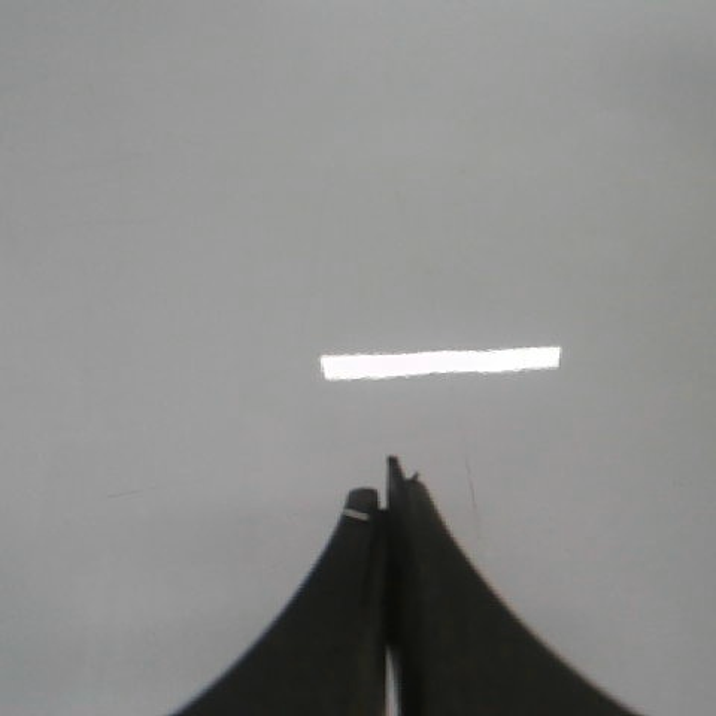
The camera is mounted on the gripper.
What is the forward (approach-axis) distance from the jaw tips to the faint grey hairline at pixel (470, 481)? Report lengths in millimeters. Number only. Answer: 220
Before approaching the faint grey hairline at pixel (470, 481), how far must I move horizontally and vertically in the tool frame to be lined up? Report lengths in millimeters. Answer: right by 42, down by 123
